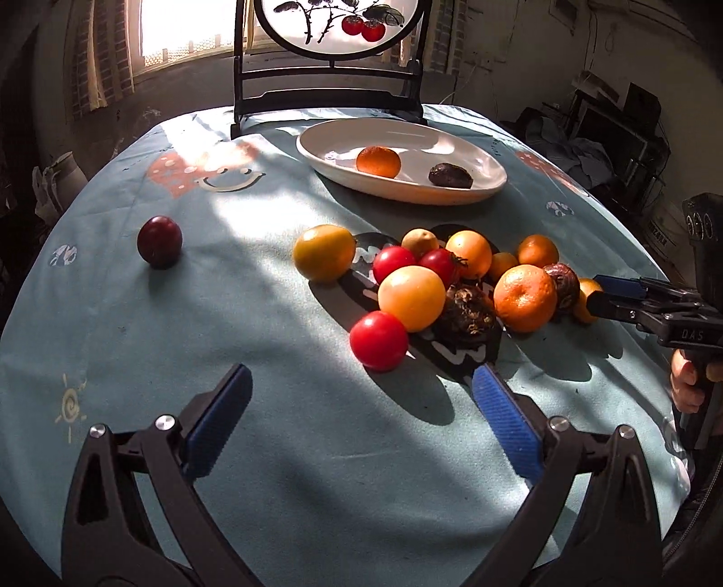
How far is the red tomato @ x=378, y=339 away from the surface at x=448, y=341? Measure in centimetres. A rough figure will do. 6 centimetres
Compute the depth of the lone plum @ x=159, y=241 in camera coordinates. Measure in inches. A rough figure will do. 7 inches
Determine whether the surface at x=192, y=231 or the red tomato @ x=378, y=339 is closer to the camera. the red tomato @ x=378, y=339
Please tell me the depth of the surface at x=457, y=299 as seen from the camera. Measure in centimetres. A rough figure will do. 16 centimetres
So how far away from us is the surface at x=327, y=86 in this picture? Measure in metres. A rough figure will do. 0.89 metres
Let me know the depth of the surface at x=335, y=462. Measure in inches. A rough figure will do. 4 inches
